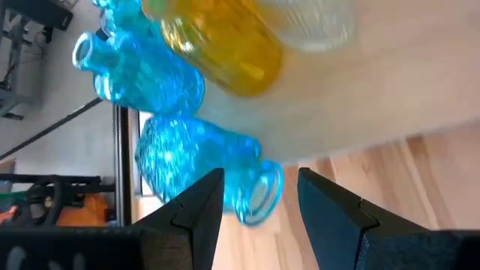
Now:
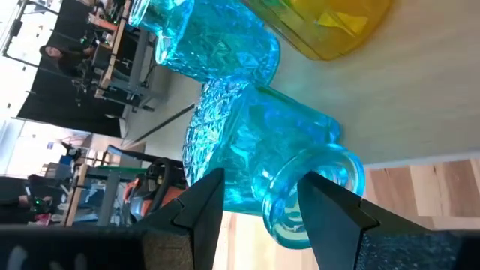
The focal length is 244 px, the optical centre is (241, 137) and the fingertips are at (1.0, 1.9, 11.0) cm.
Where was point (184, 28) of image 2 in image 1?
[133, 76]
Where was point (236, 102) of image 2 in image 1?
[195, 139]
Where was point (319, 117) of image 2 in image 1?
[246, 140]
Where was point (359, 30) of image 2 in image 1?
[261, 78]
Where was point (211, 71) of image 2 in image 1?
[155, 107]
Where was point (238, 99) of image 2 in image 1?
[196, 136]
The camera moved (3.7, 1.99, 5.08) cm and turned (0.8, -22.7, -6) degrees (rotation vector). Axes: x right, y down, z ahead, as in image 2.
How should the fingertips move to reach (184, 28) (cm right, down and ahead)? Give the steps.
Same point in image 1: (133, 76)
Lens distortion: small
Corrected for the turn = (133, 76) rotated by (-0.8, 22.7, 6) degrees = (242, 79)
Parallax in x = 242 - 184 = 58 px
Pixels from centre = 242 - 241 = 1 px
Depth = (focal length * move right - pixels from centre * move ahead) / parallax = (244 * 3.7 - 1 * 5.08) / 58 = (902.8 - 5.08) / 58 = 897.72 / 58 = 15.5 cm
Right of the camera = (x - centre x) * depth / focal length = (184 - 241) * 15.5 / 244 = -3.6 cm
Down from the camera = (y - centre y) * depth / focal length = (28 - 137) * 15.5 / 244 = -6.9 cm
From the fingertips = (right, down, depth) - fingertips = (-3.6, -6.9, 15.5) - (1.0, 1.9, 11.0) = (-4.6, -8.8, 4.5) cm
Would closing now pinch that exact spot? no
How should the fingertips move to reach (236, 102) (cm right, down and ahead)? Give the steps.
Same point in image 1: (195, 139)
Lens distortion: small
Corrected for the turn = (195, 139) rotated by (-0.8, 22.7, 6) degrees = (293, 143)
Parallax in x = 293 - 236 = 57 px
Pixels from centre = 293 - 241 = 52 px
Depth = (focal length * move right - pixels from centre * move ahead) / parallax = (244 * 3.7 - 52 * 5.08) / 57 = (902.8 - 264.16) / 57 = 638.64 / 57 = 11.2 cm
Right of the camera = (x - centre x) * depth / focal length = (236 - 241) * 11.2 / 244 = -0.2 cm
Down from the camera = (y - centre y) * depth / focal length = (102 - 137) * 11.2 / 244 = -1.6 cm
From the fingertips = (right, down, depth) - fingertips = (-0.2, -1.6, 11.2) - (1.0, 1.9, 11.0) = (-1.2, -3.5, 0.2) cm
Would closing now pinch that exact spot? no
